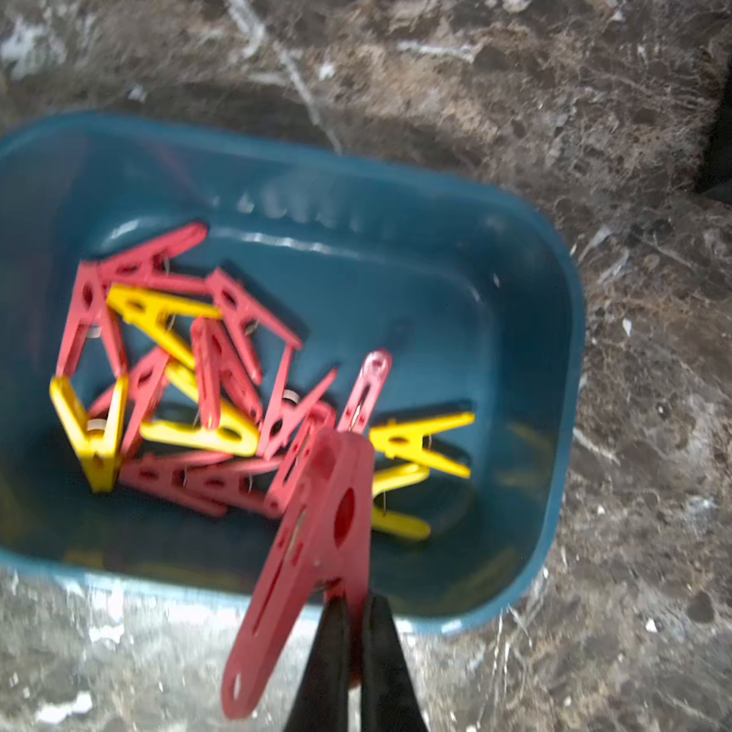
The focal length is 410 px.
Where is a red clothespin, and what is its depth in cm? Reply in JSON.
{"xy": [318, 555], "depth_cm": 8.3}
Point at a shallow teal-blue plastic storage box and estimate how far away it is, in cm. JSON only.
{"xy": [408, 260], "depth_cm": 21.6}
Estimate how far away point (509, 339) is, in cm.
21.4
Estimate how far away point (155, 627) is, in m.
0.22
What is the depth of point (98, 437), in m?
0.20
